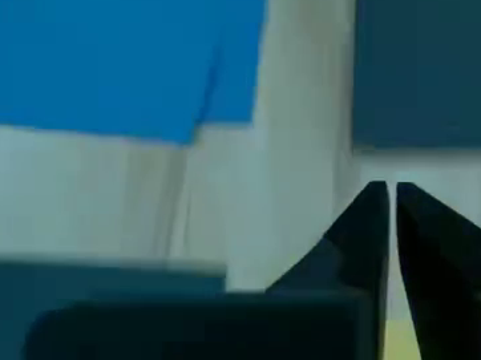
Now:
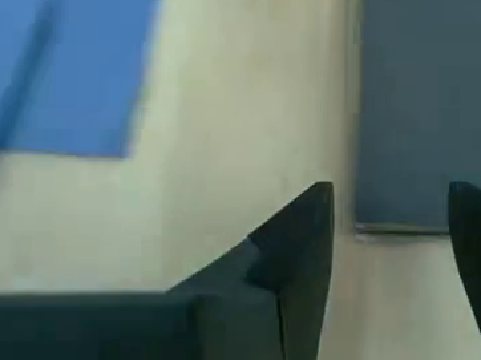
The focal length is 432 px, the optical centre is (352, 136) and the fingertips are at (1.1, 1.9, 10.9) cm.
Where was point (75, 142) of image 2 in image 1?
[230, 116]
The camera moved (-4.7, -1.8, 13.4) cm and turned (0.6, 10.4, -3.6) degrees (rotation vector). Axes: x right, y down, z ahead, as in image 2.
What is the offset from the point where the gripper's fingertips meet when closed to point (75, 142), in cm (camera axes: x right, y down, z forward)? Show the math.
In image 1: (230, 116)
Lens distortion: small
Without the rotation = (230, 116) rotated by (-0.6, -10.4, 3.6) degrees = (141, 109)
Shift in x = 141 - 75 = 66 px
Pixels from centre = 141 - 352 = -211 px
Depth = (focal length * move right - pixels from centre * move ahead) / shift = (432 * (-4.7) - (-211) * 13.4) / 66 = (-2030.4 - (-2827.4)) / 66 = 797 / 66 = 12.1 cm
Right of the camera = (x - centre x) * depth / focal length = (75 - 352) * 12.1 / 432 = -7.8 cm
Down from the camera = (y - centre y) * depth / focal length = (142 - 136) * 12.1 / 432 = 0.2 cm
Offset = (right, down, depth) - fingertips = (-7.8, 0.2, 12.1) - (1.1, 1.9, 10.9) = (-8.9, -1.7, 1.2) cm
Between the fingers? no
